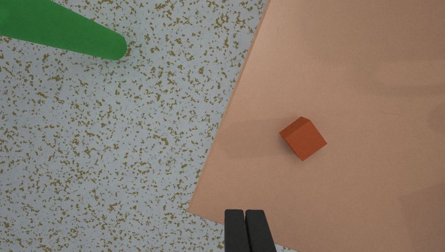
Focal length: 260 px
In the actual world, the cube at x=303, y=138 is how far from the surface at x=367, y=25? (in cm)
Somewhere around 12.1 centimetres.
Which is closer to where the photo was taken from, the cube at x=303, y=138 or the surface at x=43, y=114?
Closer: the cube at x=303, y=138
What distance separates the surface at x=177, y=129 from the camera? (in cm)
Estimated at 91.4 centimetres.
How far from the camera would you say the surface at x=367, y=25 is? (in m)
Approximately 0.244 metres.
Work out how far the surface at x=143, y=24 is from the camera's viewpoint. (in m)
Estimated at 0.861 metres.
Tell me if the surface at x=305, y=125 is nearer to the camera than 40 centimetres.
yes
